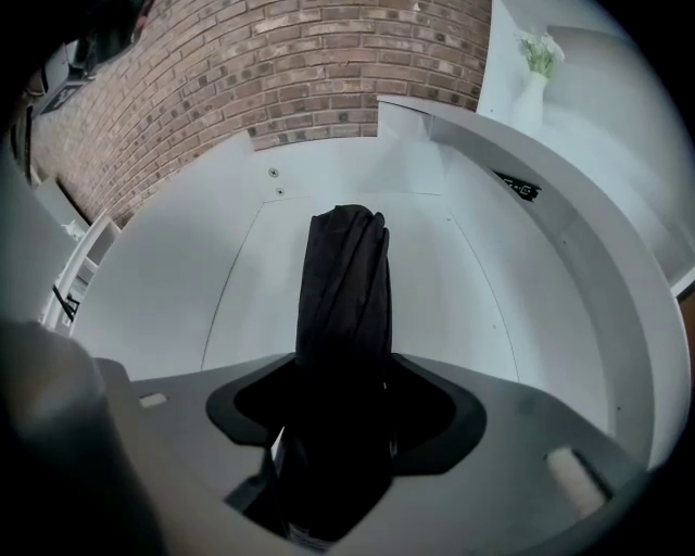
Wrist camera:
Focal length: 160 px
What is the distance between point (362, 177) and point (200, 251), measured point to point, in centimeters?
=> They're about 55.6 centimeters apart.
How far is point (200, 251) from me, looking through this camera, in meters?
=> Around 0.306 meters.
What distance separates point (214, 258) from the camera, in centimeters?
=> Close to 34.4 centimeters.
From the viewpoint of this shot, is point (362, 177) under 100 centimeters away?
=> Yes
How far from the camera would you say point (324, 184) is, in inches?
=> Roughly 22.5 inches from the viewpoint.
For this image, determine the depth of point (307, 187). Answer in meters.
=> About 0.580 meters.
